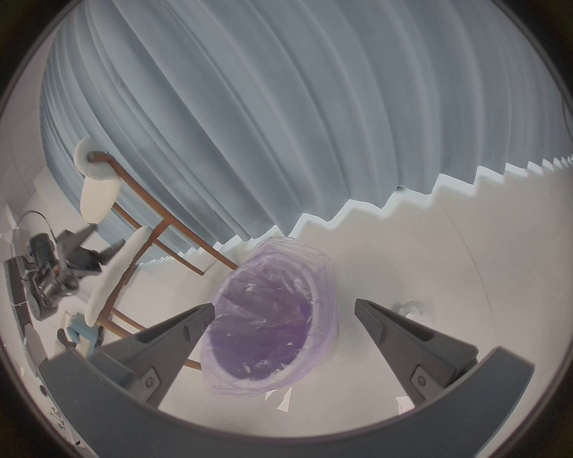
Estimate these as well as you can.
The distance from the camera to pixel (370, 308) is 7.7 centimetres.
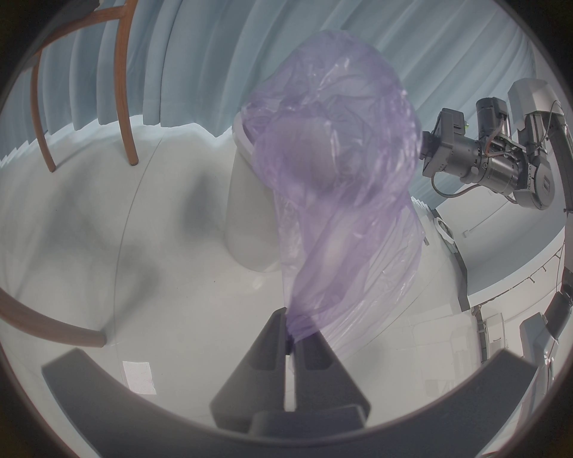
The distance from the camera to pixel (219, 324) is 23.3 centimetres.
